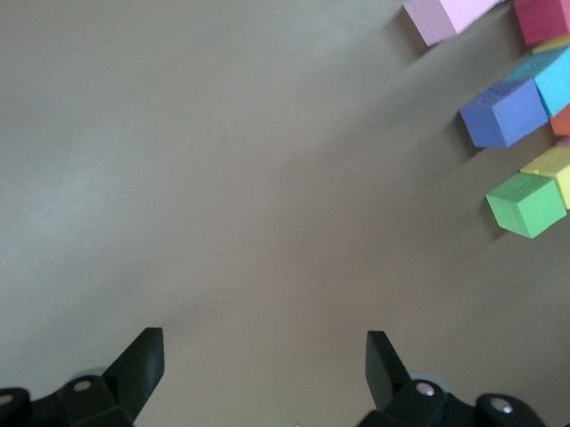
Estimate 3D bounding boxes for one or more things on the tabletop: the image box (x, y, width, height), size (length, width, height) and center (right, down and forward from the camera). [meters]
- purple-blue cube: [460, 78, 89, 70], [0.071, 0.064, 0.058], [0.276, -0.129, 0.442] m
- green cube: [486, 173, 80, 65], [0.067, 0.066, 0.059], [0.332, -0.014, 0.480] m

